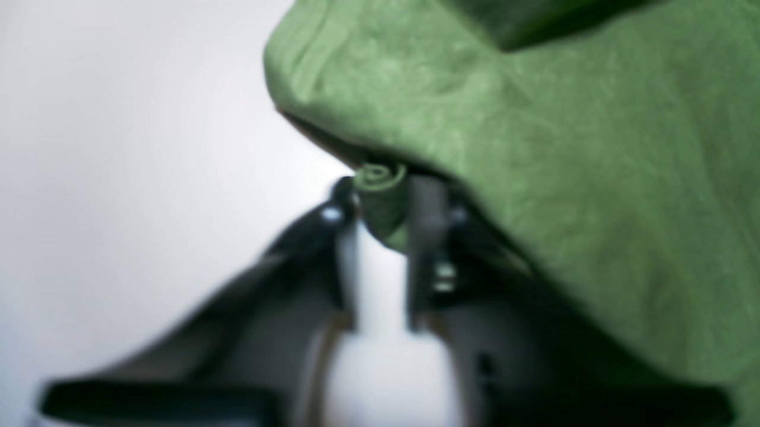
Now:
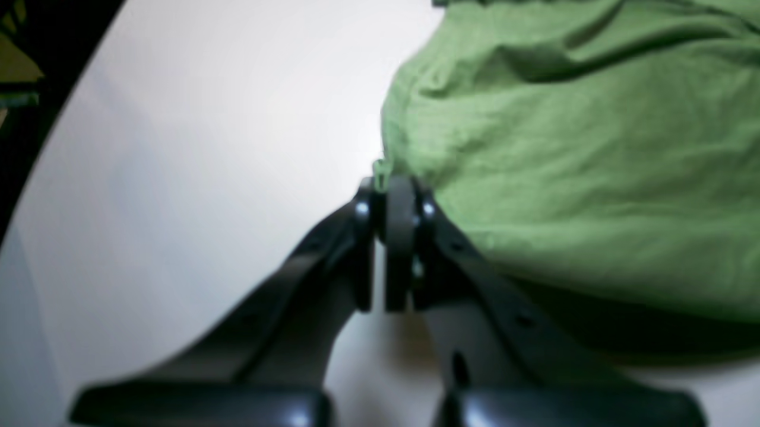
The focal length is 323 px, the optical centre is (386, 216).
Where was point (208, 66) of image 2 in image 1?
out of view
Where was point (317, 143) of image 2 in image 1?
[58, 190]
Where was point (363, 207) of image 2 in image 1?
on the gripper
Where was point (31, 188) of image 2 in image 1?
out of view
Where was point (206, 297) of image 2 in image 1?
out of view
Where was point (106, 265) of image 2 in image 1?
out of view
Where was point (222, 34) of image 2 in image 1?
out of view
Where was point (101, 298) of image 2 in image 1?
out of view
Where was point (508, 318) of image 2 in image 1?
on the gripper
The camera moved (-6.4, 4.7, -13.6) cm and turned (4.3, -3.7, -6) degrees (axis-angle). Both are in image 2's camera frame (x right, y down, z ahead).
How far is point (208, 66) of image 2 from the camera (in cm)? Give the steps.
Same point in image 1: out of view, so can't triangulate
Estimated depth ≈ 31.7 cm
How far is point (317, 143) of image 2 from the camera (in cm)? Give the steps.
Same point in image 1: (58, 190)
Lens distortion: small
With the camera's turn undone = (58, 190) rotated by (-4.3, 3.7, 6) degrees = (103, 184)
Disparity in x = 103 - 317 = -214 px
Pixels from centre = 103 - 386 = -283 px
Depth = (focal length * move right - pixels from centre * move ahead) / disparity = (323 * (-6.4) - (-283) * (-13.6)) / (-214) = (-2067.2 - 3848.8) / (-214) = -5916 / (-214) = 27.6 cm
